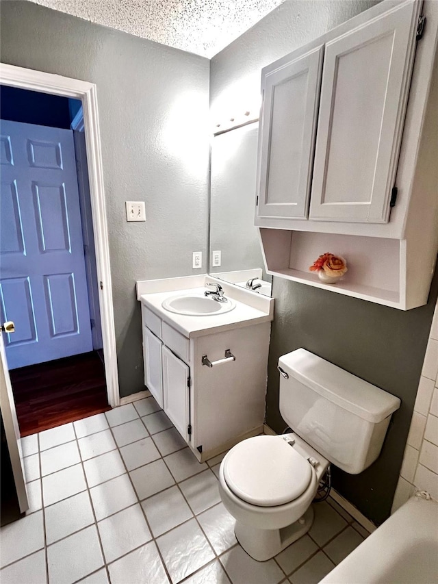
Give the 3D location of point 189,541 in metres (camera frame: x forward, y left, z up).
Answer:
(1.31, 0.12, -1.06)

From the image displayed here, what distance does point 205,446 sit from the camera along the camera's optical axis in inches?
66.6

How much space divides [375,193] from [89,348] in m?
2.76

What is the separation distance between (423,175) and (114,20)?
170 cm

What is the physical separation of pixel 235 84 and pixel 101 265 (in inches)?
53.0

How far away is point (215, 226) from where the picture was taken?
85.0 inches

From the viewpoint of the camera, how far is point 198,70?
1.95 metres

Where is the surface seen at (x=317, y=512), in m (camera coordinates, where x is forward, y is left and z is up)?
(1.45, -0.47, -1.04)

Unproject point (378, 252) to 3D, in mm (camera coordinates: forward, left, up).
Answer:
(1170, -608, 149)

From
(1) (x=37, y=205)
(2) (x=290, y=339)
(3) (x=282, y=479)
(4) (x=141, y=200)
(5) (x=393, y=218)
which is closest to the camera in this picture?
(5) (x=393, y=218)

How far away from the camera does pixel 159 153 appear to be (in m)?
1.95

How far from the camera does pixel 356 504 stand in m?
1.41

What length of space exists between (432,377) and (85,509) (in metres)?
1.58

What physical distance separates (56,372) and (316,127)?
8.73 feet

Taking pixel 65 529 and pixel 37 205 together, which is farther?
pixel 37 205

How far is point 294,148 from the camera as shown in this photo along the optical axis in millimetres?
1182

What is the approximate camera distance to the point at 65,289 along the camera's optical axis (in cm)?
267

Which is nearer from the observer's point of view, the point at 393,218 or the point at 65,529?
the point at 393,218

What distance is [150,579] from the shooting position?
3.84ft

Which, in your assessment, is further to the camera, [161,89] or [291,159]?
[161,89]

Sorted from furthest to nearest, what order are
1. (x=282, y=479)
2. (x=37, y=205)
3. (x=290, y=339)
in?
(x=37, y=205) > (x=290, y=339) > (x=282, y=479)

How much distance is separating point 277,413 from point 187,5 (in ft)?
7.10

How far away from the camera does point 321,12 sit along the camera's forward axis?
1.27 m
